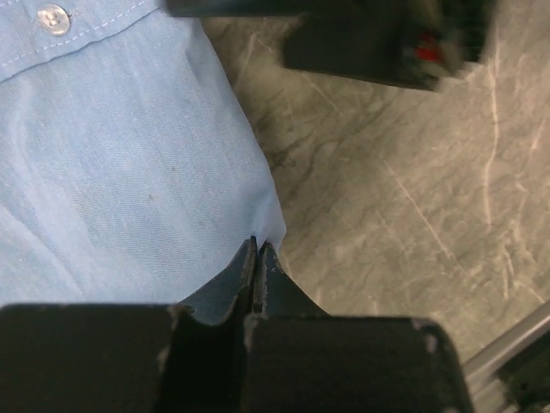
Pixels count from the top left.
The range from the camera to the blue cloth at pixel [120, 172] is 17.8 cm.
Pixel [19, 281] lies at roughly 18.0 cm from the camera.
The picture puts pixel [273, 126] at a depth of 19.4 cm.
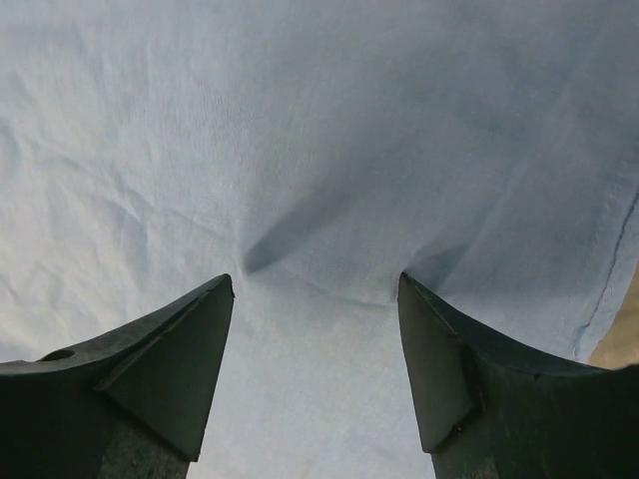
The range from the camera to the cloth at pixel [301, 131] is 12.9 cm.
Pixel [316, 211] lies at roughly 14.3 cm from the camera.
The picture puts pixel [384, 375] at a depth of 17.9 cm.
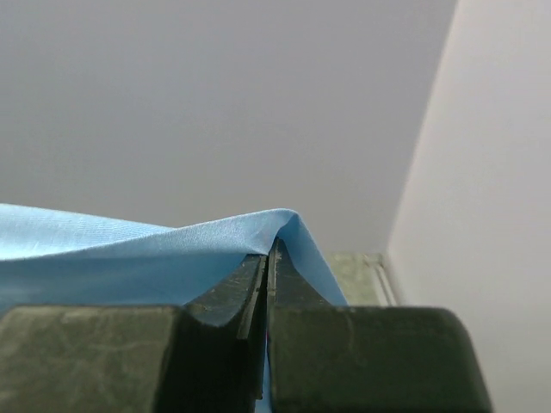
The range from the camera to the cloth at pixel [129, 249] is 13.2 cm.
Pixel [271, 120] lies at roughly 64.0 cm from the camera.
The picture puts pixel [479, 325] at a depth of 50.6 cm.
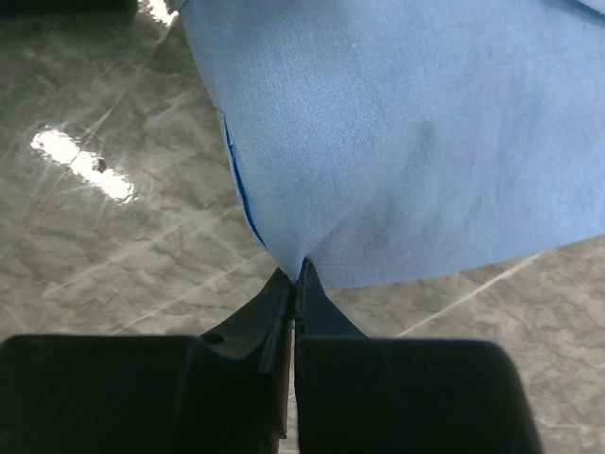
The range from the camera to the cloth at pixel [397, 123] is 14.8 cm.
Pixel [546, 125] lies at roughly 16.4 cm from the camera.
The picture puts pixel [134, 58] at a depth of 13.6 cm.
